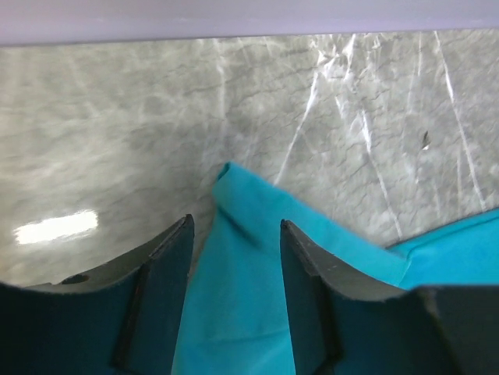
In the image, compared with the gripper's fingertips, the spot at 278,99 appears higher.
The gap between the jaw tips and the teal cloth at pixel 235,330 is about 7.8 cm.
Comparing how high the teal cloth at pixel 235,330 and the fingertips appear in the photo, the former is lower.
